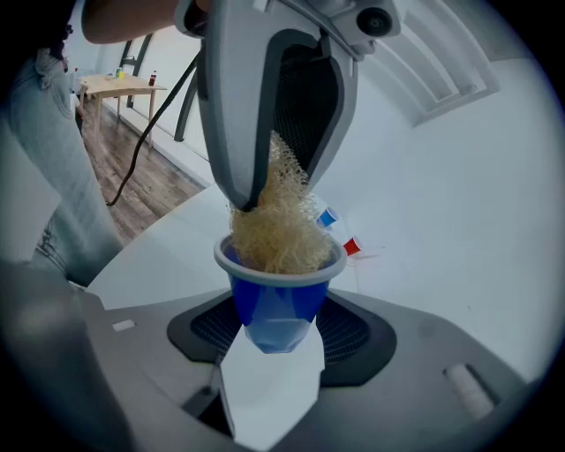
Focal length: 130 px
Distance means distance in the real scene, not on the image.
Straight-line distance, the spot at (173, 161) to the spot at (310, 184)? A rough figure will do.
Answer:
Around 78 inches, point to point.
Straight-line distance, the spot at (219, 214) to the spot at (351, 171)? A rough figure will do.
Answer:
Around 39 inches, point to point.
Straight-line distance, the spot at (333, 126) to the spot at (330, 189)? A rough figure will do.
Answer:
Around 42 inches, point to point.
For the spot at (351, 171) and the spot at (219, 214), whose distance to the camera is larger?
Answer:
The farther one is the spot at (351, 171).
